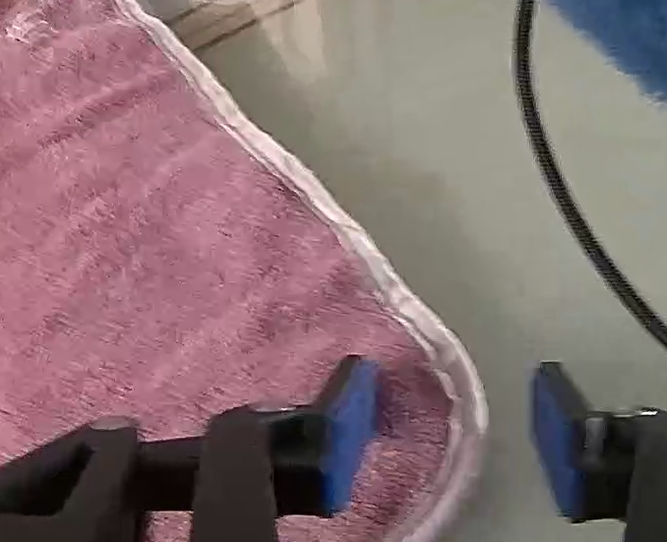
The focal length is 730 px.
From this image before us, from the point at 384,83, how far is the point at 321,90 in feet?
0.06

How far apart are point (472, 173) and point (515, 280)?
0.04 meters

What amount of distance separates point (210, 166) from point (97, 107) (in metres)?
0.05

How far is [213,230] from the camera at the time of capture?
0.18m

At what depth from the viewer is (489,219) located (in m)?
0.18

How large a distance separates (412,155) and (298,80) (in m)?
0.05

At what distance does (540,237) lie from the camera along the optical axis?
0.570 ft

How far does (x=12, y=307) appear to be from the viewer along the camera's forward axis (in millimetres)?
171

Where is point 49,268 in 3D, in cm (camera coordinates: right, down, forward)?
(-7.2, 0.0, 17.7)

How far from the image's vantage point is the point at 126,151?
0.20m

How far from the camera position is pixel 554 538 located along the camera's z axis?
0.13 m

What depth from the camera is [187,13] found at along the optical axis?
25.1 cm

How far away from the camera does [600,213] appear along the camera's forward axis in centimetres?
17.7

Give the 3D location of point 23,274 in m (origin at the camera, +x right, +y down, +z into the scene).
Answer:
(-0.079, 0.002, 0.176)

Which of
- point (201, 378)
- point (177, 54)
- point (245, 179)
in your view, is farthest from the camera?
point (177, 54)

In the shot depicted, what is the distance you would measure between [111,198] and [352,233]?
0.07 meters

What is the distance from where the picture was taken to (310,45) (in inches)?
8.96

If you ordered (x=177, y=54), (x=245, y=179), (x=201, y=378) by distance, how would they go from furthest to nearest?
(x=177, y=54)
(x=245, y=179)
(x=201, y=378)

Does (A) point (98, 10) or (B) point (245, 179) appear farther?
(A) point (98, 10)

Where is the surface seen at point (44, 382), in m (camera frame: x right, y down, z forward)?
(-0.067, 0.026, 0.159)
